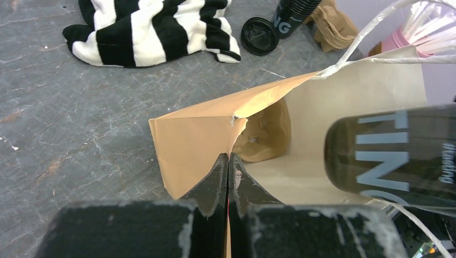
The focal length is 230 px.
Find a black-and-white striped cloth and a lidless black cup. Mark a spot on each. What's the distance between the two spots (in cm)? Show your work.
Black-and-white striped cloth: at (140, 33), depth ≈ 40.6 cm
Lidless black cup: at (293, 10), depth ≈ 53.7 cm
Difference in the image plane ≈ 32.4 cm
Depth difference = 53.7 − 40.6 = 13.1 cm
Straight-line distance = √(difference in the image plane² + depth difference²) = √(32.4² + 13.1²) = 34.9 cm
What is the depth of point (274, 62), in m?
0.577
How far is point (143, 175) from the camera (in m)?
0.367
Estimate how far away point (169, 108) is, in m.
0.430
